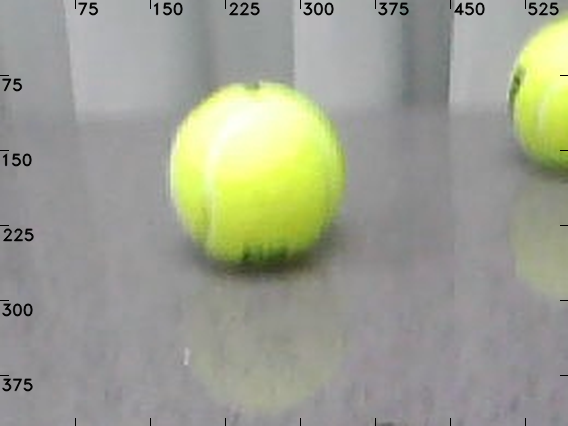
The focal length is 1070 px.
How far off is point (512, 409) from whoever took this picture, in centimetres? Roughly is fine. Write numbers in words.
thirty-one centimetres
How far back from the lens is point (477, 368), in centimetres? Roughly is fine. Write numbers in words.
thirty-four centimetres
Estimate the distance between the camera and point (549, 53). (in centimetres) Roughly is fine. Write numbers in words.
fifty centimetres
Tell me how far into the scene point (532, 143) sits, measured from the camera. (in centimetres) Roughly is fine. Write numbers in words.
fifty-two centimetres
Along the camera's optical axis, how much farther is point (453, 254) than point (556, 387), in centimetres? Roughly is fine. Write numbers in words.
eleven centimetres
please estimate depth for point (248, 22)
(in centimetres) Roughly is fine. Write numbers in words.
sixty-seven centimetres
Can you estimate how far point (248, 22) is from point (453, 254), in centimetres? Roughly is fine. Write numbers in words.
twenty-eight centimetres
